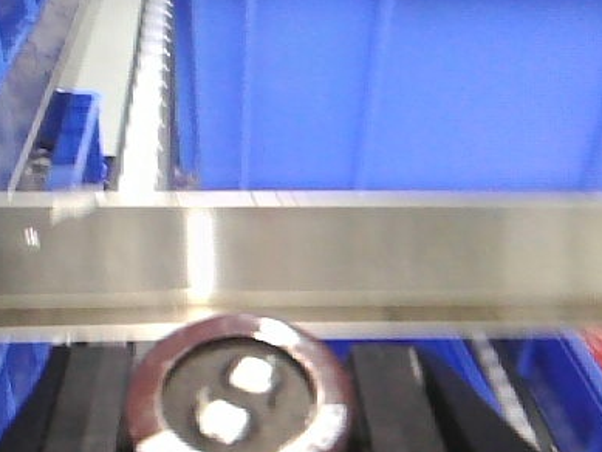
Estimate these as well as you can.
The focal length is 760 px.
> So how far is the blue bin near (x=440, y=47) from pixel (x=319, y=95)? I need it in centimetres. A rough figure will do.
approximately 7 cm
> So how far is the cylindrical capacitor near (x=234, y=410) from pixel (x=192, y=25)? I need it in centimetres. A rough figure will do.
approximately 32 cm
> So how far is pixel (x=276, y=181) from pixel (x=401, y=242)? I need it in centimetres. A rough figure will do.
approximately 8 cm
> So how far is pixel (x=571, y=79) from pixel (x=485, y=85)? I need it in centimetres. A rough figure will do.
approximately 4 cm
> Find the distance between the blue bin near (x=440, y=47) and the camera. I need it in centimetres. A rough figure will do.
approximately 40 cm
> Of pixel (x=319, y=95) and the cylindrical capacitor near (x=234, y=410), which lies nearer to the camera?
the cylindrical capacitor near (x=234, y=410)
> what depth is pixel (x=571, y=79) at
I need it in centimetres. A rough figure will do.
approximately 40 cm
